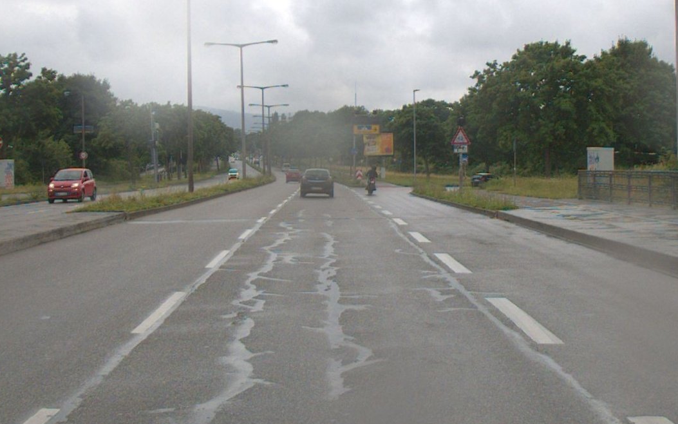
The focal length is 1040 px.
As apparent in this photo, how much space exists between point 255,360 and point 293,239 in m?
12.9

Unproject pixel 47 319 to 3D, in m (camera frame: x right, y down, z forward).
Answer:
(-2.78, 0.98, 9.95)

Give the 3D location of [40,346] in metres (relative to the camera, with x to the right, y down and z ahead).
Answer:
(-2.44, 1.05, 8.55)

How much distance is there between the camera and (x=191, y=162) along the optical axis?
46632mm

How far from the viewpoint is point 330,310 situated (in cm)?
1103

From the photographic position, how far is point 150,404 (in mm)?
6567

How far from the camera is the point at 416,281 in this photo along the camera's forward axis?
13780 millimetres

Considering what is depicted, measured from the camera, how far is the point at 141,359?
8136 millimetres

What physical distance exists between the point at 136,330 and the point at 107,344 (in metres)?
0.75

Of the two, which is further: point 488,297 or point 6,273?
point 6,273

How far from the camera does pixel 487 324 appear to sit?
10.2 m

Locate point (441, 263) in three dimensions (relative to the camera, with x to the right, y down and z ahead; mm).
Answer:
(1591, 762, 16185)

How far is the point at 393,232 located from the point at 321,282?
31.1 feet

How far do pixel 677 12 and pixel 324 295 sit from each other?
44.2 m

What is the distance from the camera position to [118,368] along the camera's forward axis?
7767 millimetres

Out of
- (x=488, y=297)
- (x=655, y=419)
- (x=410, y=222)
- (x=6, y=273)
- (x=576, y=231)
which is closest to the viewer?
(x=655, y=419)

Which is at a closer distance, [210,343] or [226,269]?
[210,343]

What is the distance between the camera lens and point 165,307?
11.0 meters

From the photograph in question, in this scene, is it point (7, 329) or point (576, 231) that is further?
point (576, 231)

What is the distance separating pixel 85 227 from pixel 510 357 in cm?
1562

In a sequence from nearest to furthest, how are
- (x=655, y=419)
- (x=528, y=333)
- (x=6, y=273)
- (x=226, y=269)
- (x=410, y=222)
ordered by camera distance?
1. (x=655, y=419)
2. (x=528, y=333)
3. (x=6, y=273)
4. (x=226, y=269)
5. (x=410, y=222)

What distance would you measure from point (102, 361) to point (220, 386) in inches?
50.4

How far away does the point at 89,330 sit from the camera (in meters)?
9.35
